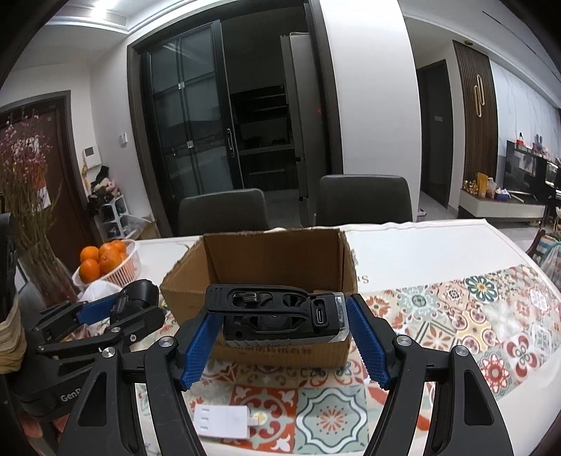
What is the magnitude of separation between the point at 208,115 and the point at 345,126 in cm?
96.9

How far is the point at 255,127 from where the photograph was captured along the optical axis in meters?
3.048

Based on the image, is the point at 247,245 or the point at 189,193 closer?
the point at 247,245

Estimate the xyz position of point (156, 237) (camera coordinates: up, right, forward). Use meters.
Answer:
(0.036, -1.139, 1.696)

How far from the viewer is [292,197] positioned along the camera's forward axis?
310.5 cm

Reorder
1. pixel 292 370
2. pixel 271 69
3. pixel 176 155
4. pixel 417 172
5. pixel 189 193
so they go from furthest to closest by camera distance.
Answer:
pixel 271 69, pixel 189 193, pixel 176 155, pixel 417 172, pixel 292 370

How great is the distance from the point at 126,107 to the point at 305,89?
1.469 metres

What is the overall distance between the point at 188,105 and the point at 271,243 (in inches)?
61.80

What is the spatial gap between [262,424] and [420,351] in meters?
0.248

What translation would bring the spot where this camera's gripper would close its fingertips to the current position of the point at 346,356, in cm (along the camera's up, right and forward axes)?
(-11.3, 8.1, 11.5)

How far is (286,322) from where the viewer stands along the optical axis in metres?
0.107

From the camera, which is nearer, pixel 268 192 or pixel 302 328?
pixel 302 328

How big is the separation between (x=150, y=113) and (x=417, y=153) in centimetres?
207.9

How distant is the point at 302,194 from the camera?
1739 mm

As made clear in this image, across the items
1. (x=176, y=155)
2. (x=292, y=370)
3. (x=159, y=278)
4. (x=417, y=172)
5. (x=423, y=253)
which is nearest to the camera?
(x=292, y=370)

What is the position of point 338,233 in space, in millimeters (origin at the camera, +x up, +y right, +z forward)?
(13, 81, 311)

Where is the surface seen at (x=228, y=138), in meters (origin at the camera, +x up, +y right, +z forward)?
(0.739, -0.400, 1.392)

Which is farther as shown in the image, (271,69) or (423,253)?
(271,69)

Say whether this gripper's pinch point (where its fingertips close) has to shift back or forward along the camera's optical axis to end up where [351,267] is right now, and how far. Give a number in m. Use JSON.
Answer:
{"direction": "forward", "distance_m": 0.103}

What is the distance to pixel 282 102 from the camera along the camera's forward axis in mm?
2830

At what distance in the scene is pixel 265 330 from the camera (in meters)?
0.106

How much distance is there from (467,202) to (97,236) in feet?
12.888

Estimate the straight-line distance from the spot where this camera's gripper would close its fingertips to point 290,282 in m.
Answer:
0.248

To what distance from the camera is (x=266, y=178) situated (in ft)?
10.857

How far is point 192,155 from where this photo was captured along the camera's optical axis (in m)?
1.488

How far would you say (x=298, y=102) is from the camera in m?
1.347

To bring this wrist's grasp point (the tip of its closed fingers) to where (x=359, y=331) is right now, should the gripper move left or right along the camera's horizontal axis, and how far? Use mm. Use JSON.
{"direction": "right", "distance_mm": 36}
